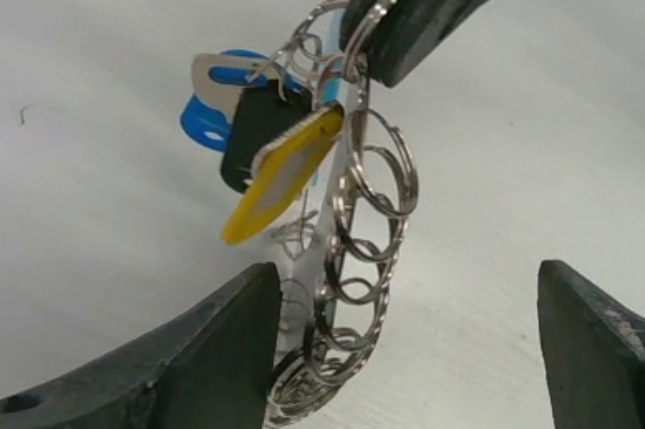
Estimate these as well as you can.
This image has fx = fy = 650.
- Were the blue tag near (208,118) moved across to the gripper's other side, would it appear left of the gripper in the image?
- No.
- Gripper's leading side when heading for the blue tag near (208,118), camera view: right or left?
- Left.
